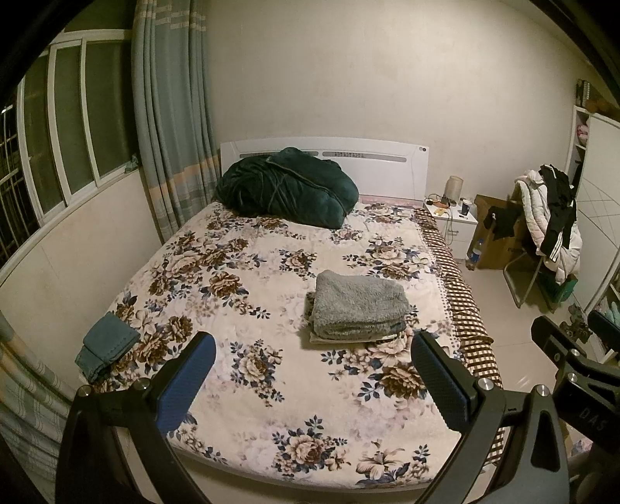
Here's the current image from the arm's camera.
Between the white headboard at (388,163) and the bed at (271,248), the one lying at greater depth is the white headboard.
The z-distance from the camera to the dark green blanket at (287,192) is 1.4 m.
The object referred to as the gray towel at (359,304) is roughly 0.4 m long.
